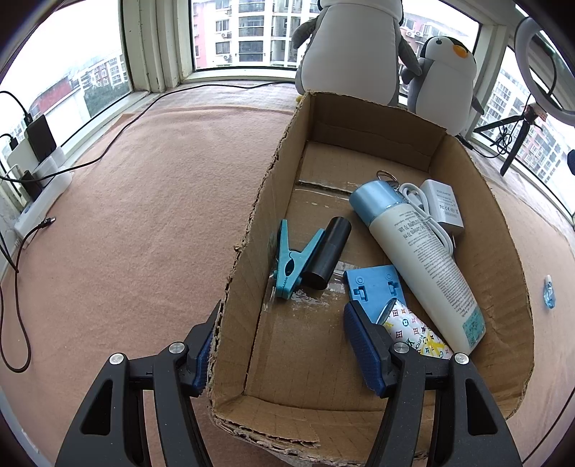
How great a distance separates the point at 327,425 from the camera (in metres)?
0.074

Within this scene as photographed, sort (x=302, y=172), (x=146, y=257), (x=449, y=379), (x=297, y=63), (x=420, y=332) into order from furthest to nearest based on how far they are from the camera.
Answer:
(x=297, y=63)
(x=302, y=172)
(x=146, y=257)
(x=420, y=332)
(x=449, y=379)

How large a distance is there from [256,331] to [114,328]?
0.341 ft

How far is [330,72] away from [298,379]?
37.6 cm

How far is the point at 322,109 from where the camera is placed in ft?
0.646

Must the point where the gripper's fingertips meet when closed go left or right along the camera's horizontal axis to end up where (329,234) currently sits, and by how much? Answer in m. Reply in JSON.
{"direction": "right", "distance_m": 0.026}

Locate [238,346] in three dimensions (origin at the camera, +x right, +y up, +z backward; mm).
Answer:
(-21, -42, -83)

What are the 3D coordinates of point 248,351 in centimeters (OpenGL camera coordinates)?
(-2.1, -5.5, -10.3)

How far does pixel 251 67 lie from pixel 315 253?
0.494 meters

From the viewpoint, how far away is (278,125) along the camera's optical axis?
25.6 cm

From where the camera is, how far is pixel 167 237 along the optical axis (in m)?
0.154

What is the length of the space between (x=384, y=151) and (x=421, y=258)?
15.3cm

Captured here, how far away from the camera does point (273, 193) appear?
11.4 centimetres

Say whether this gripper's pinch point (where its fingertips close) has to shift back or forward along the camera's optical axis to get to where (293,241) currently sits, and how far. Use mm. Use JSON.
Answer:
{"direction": "forward", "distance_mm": 23}

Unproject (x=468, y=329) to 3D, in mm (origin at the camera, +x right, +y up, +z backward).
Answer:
(110, -52, -95)

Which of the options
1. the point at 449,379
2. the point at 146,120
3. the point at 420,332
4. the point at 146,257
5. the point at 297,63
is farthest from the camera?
the point at 297,63

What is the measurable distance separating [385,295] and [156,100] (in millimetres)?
517

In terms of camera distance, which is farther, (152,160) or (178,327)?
(152,160)

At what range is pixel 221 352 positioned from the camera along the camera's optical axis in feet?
0.207

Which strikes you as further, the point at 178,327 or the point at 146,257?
the point at 146,257

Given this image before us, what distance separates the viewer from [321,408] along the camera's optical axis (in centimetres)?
9.5

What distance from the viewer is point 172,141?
230 millimetres

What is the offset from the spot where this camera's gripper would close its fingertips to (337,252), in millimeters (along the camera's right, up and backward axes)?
(31, 30, -3)

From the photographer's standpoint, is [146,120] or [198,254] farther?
[146,120]

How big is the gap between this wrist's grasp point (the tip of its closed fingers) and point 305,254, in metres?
0.031

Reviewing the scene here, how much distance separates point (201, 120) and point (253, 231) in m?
0.266

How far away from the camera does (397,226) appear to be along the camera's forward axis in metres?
0.133
